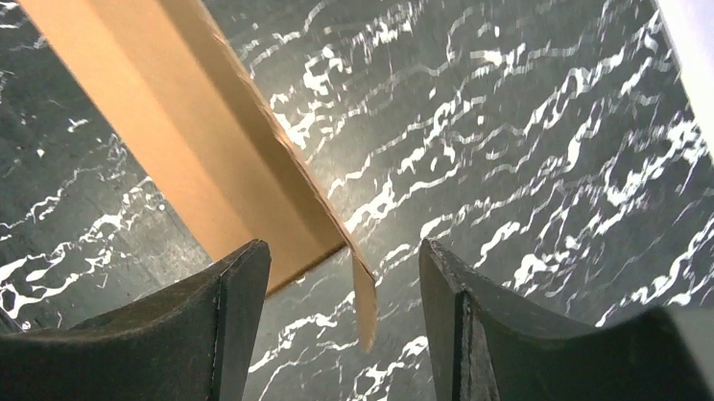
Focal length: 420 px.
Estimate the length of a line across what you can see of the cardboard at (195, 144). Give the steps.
Actual size ≈ 6.1 cm
Edges: (152, 178), (260, 96)
Size in the image = √((260 - 152)² + (178 - 96)²) = 136 px
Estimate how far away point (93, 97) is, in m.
0.175
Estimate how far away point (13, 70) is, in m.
0.316
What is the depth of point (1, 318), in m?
0.333
